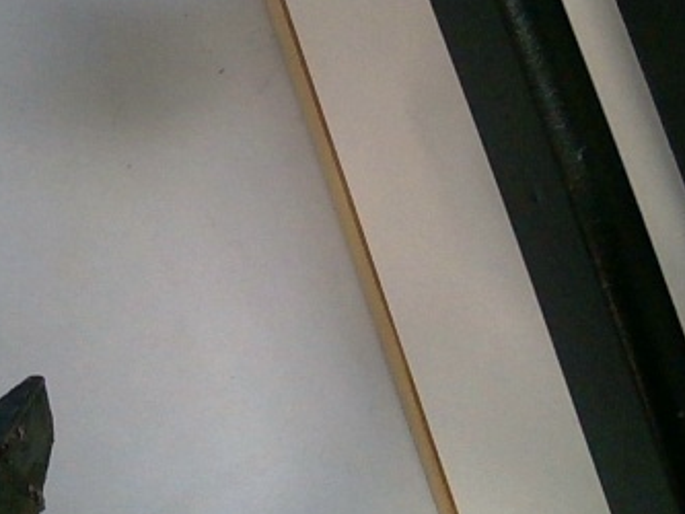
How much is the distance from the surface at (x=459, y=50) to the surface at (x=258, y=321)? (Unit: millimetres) 156
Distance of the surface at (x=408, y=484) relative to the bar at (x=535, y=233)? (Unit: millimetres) 169
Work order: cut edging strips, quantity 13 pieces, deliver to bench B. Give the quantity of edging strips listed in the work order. The work order lists 13 pieces.
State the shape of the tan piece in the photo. It is a long, thin, straight strip.
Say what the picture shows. The picture shows a close view of pale, flat surfaces with a thin tan strip and broad black bands running diagonally, and a dark, pointed object at the lower left edge.
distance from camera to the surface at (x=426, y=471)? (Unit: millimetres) 243
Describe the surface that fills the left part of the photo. It is a plain, pale surface with a few tiny dark specks.
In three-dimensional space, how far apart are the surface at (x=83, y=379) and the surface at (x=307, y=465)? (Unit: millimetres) 67
